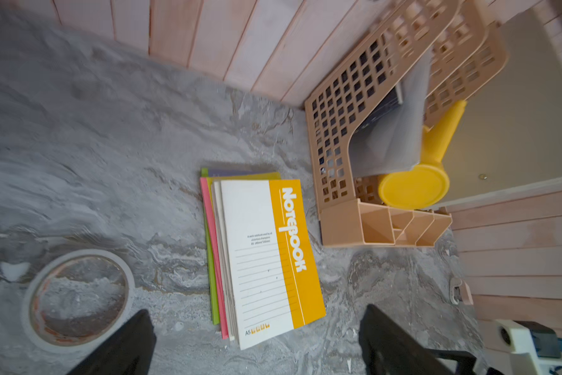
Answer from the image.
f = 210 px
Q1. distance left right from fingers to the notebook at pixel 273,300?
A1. right: 2.4 cm

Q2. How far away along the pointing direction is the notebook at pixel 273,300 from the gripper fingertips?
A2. 14.0 cm

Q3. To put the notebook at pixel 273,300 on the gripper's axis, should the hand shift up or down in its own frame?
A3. down

